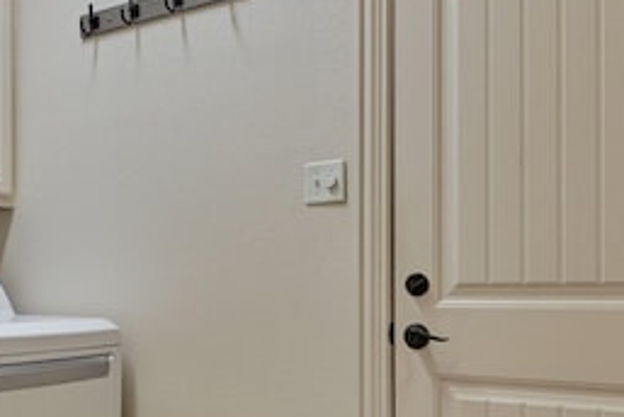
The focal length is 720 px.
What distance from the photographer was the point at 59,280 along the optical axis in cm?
240

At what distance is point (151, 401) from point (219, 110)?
934 mm

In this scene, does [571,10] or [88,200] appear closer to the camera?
[571,10]

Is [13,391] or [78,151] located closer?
[13,391]

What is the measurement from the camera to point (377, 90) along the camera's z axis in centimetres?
199

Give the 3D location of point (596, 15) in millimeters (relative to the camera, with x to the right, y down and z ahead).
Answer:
(620, -422, 1823)

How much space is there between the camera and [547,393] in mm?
1783

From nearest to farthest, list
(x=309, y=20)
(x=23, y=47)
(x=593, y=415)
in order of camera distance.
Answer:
(x=593, y=415) → (x=309, y=20) → (x=23, y=47)

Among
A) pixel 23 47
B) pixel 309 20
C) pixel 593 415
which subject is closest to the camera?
pixel 593 415

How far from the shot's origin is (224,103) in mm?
2192

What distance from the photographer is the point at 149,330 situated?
2.23m

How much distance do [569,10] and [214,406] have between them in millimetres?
1382

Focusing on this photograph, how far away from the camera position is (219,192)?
217 cm

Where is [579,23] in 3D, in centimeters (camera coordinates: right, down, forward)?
(59, -41, 184)

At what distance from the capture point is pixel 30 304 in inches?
96.3

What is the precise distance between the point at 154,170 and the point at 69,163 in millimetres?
372

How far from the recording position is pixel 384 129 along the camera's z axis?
1.97 metres

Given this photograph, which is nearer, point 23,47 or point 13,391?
point 13,391

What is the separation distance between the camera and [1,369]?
176 cm

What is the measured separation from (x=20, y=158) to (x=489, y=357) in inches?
68.0

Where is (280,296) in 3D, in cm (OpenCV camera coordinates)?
(-10, 26, 206)

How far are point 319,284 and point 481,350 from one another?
45 centimetres

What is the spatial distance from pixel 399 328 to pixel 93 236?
108cm
